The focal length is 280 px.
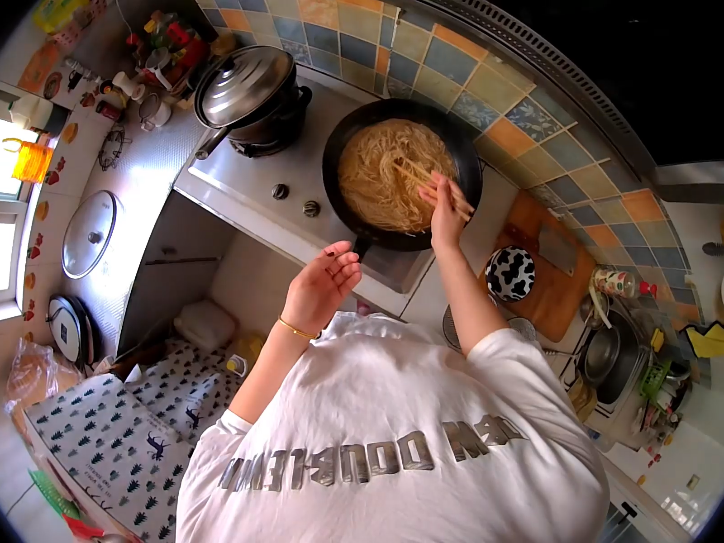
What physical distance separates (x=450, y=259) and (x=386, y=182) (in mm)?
243

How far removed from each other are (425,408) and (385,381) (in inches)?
2.42

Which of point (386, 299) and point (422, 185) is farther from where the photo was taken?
point (386, 299)

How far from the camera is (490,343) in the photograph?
36.7 cm

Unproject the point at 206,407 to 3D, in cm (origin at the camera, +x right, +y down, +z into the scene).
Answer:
(-53.8, 46.8, 77.2)

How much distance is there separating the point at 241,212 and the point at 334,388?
0.542m

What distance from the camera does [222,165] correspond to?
7.293ft

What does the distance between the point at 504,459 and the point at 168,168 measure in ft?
3.208

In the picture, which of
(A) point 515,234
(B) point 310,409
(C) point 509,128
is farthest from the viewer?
(A) point 515,234

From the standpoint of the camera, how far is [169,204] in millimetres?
686

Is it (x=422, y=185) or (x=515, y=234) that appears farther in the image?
(x=515, y=234)

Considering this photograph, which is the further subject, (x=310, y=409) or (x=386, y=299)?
(x=386, y=299)

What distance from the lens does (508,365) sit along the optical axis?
32.4 centimetres

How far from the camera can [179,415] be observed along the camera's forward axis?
67.2 centimetres

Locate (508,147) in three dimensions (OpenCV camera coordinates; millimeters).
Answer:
(353, -300, 556)

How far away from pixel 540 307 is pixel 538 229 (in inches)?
8.93

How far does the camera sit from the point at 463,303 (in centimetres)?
41.3

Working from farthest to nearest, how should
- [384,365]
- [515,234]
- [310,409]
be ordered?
[515,234]
[384,365]
[310,409]

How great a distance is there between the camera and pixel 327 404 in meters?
0.260

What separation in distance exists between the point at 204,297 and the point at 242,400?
3.712 ft

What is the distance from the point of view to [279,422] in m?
0.241

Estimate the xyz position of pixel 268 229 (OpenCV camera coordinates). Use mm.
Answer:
(-233, -105, 662)

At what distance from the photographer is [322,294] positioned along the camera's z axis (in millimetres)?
382
